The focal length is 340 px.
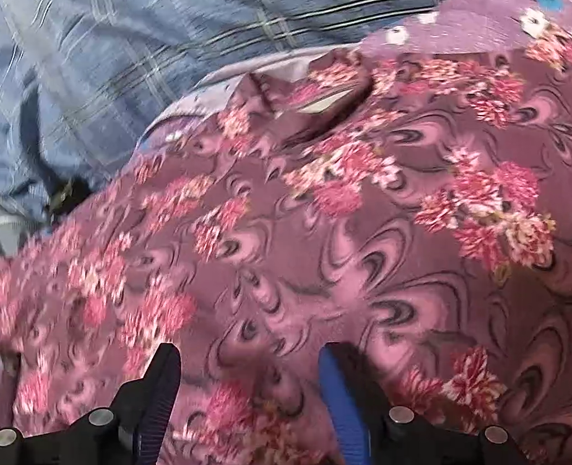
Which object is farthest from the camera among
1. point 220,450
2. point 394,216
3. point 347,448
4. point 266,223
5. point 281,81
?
point 281,81

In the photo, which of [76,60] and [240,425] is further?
[76,60]

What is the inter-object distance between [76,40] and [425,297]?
41.8 centimetres

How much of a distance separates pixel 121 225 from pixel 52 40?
0.934ft

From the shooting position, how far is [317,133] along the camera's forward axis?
7.83 inches

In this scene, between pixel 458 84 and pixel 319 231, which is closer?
pixel 319 231

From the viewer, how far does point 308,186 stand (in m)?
0.163

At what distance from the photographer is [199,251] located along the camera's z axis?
0.178m

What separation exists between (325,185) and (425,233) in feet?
0.178

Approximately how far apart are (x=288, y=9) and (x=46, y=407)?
36.0 centimetres

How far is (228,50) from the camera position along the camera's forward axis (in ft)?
0.933

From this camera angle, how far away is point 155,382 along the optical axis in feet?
0.288

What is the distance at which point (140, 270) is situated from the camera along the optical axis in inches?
7.59

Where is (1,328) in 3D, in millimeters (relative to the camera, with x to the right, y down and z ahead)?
(-330, 107, 283)

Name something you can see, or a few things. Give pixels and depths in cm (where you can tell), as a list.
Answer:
- maroon floral garment [377, 243]: 12.7 cm
- lilac flowered sheet [487, 11]

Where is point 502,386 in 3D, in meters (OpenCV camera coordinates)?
(0.066, 0.043, 0.079)

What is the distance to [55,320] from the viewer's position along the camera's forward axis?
20.3 cm

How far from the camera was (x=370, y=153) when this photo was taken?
156 mm
